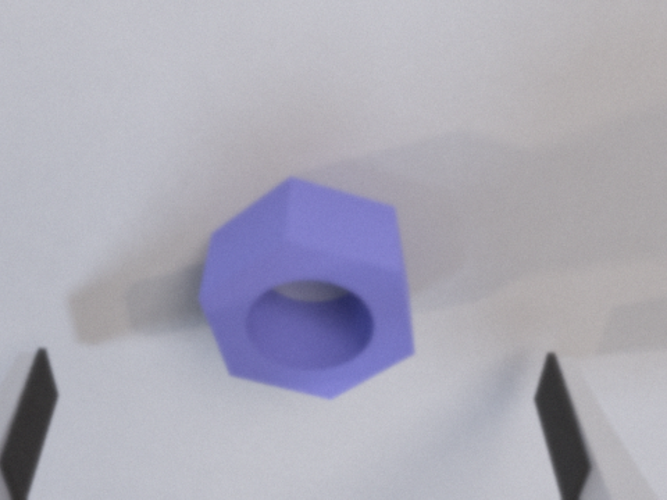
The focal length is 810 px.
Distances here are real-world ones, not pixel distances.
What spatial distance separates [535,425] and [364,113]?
6.8cm

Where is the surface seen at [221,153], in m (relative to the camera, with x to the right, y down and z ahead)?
(-0.014, -0.012, 0.105)

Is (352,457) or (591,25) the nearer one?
(591,25)

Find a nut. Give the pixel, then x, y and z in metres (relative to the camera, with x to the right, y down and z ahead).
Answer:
[300, 329], at (-0.005, 0.011, 0.117)

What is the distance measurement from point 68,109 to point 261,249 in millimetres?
30

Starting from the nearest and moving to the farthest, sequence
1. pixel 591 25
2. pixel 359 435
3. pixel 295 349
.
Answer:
pixel 591 25 < pixel 295 349 < pixel 359 435

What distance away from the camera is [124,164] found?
106mm

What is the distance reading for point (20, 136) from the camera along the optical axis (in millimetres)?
103

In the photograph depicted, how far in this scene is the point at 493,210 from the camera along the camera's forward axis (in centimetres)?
11.0

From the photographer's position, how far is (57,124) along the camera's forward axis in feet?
0.33

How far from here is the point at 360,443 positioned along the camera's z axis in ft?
0.47

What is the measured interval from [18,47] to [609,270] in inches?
3.31

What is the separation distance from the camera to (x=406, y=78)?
9.8 cm

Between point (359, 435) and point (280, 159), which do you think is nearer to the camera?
point (280, 159)

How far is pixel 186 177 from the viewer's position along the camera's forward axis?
10.7cm

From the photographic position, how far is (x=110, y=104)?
0.10m

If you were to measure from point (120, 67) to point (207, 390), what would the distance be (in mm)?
59

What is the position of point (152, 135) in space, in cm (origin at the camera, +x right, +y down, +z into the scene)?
(-2.3, -1.5, 10.3)
